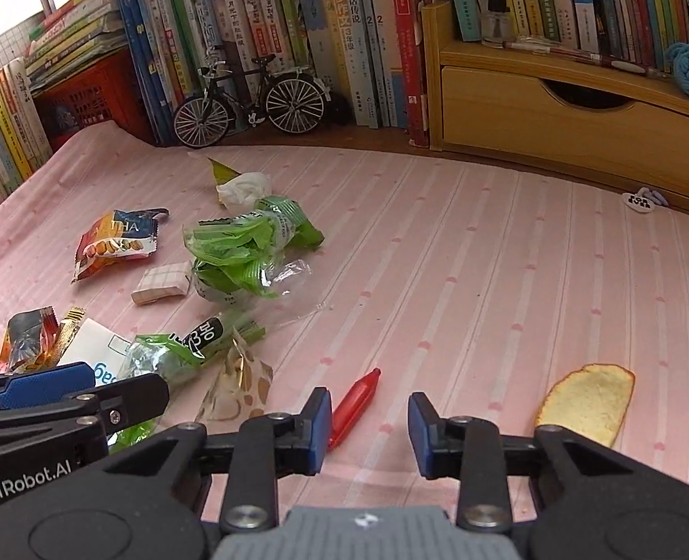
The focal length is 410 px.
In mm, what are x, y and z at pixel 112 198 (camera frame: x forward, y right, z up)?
(394, -255, 92)

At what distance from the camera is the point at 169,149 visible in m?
0.449

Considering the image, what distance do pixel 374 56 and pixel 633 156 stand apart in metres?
0.244

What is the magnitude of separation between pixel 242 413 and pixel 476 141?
0.905ft

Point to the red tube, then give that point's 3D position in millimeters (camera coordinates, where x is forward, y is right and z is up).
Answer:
(354,404), at (180, 4, -56)

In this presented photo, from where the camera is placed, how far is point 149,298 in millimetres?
259

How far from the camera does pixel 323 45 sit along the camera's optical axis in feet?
1.207

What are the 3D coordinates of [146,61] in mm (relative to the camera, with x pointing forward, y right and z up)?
(397, -237, 260)

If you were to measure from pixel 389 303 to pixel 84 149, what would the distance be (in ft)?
1.486

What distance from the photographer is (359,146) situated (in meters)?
0.372

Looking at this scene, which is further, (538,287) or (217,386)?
(538,287)

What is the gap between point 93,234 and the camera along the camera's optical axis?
29.0 cm

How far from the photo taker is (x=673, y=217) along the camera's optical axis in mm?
238

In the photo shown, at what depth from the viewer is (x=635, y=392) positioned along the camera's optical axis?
0.526ft

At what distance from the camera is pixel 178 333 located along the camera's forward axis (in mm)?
237

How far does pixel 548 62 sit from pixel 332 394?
28.1cm

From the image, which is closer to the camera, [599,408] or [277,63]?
[599,408]

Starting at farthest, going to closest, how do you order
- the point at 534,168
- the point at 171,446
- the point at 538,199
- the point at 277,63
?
1. the point at 277,63
2. the point at 534,168
3. the point at 538,199
4. the point at 171,446
